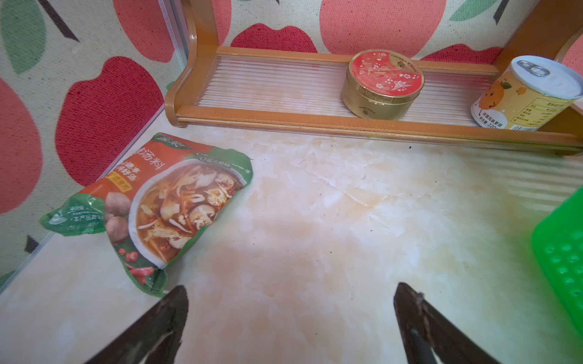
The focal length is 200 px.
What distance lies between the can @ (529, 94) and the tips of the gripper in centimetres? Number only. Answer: 32.8
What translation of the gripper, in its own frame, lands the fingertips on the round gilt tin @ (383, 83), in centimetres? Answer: 12.0 to the right; 7.3 up; 21.6 forward
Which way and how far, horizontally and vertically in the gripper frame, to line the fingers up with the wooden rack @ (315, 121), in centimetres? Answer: 3.1 to the right; 3.7 up
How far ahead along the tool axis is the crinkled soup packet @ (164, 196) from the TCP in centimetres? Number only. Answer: 8.5
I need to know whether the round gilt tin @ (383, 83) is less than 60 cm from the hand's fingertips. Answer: Yes.
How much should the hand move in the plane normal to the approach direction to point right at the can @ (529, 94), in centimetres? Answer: 26.8 to the right; 6.4 up
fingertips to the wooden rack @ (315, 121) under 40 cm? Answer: Yes.
